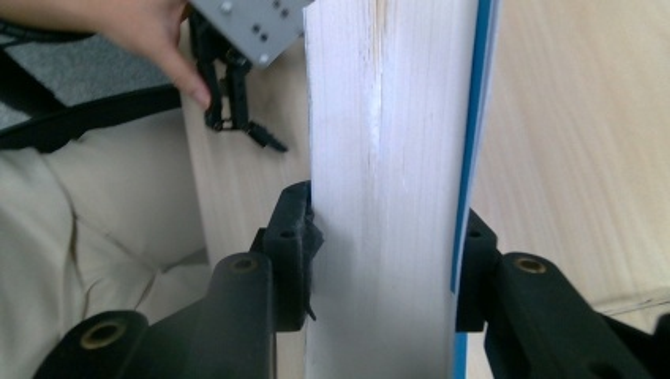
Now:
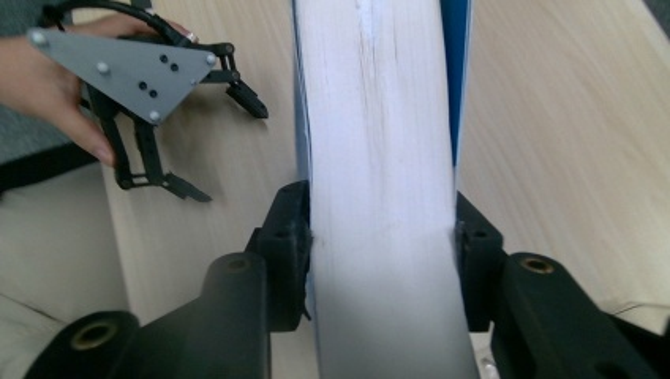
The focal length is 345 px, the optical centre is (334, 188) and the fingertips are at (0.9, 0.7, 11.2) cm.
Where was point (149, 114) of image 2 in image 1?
[259, 57]
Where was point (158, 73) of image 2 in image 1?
[270, 17]
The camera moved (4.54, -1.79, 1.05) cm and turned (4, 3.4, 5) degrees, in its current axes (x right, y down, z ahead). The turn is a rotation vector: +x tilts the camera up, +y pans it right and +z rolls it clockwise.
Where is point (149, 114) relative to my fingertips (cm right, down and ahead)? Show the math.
Match in image 1: (259, 57)
Lens distortion: small
Without the rotation = (259, 57) rotated by (-4, -3.4, -5) degrees = (229, 90)
Parallax in x = 229 - 149 = 80 px
Pixels from centre = 229 - 334 = -105 px
Depth = (focal length * move right - pixels from centre * move ahead) / parallax = (345 * 4.54 - (-105) * 1.05) / 80 = (1566.3 - (-110.25)) / 80 = 1676.55 / 80 = 21.0 cm
Right of the camera ~ -11.4 cm
Down from the camera ~ -4.6 cm
Offset = (right, down, depth) - fingertips = (-11.4, -4.6, 21.0) - (0.9, 0.7, 11.2) = (-12.3, -5.3, 9.8) cm
Between the fingers? no
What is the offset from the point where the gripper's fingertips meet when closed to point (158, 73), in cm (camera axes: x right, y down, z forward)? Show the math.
Match in image 1: (270, 17)
Lens distortion: small
Without the rotation = (270, 17) rotated by (-4, -3.4, -5) degrees = (237, 51)
Parallax in x = 237 - 158 = 79 px
Pixels from centre = 237 - 334 = -97 px
Depth = (focal length * move right - pixels from centre * move ahead) / parallax = (345 * 4.54 - (-97) * 1.05) / 79 = (1566.3 - (-101.85)) / 79 = 1668.15 / 79 = 21.1 cm
Right of the camera ~ -10.9 cm
Down from the camera ~ -7.1 cm
Offset = (right, down, depth) - fingertips = (-10.9, -7.1, 21.1) - (0.9, 0.7, 11.2) = (-11.8, -7.8, 9.9) cm
Between the fingers? no
